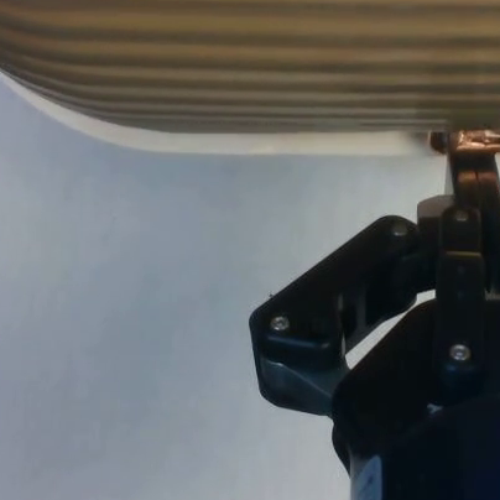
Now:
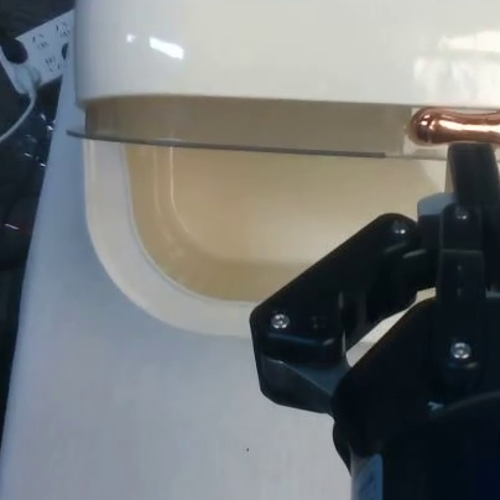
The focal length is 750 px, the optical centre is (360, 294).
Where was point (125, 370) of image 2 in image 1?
[91, 194]
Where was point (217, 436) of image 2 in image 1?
[223, 277]
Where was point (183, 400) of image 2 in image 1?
[174, 231]
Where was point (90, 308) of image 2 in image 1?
[29, 109]
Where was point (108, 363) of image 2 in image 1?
[66, 184]
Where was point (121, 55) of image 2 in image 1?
out of view
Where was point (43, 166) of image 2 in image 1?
out of view
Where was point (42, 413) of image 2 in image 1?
out of view
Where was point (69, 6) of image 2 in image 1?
out of view
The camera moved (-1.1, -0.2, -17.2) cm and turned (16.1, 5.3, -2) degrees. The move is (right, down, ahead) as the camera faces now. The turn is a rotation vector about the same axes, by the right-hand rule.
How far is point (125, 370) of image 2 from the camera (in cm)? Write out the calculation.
Match in image 1: (91, 194)
Lens distortion: small
Without the rotation = (91, 194) rotated by (-16.1, -5.3, 2) degrees = (9, 395)
Disparity in x = 9 − 125 = -116 px
Pixels from centre = 9 − 360 = -351 px
Depth = (focal length × move right − pixels from centre × move ahead) / disparity = (750 × (-1.1) − (-351) × (-17.2)) / (-116) = (-825 − 6037.2) / (-116) = -6862.2 / (-116) = 59.2 cm
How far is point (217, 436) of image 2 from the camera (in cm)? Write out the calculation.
Match in image 1: (223, 277)
Lens distortion: small
Without the rotation = (223, 277) rotated by (-16.1, -5.3, 2) degrees = (140, 488)
Disparity in x = 140 − 217 = -77 px
Pixels from centre = 140 − 360 = -220 px
Depth = (focal length × move right − pixels from centre × move ahead) / disparity = (750 × (-1.1) − (-220) × (-17.2)) / (-77) = (-825 − 3784) / (-77) = -4609 / (-77) = 59.9 cm
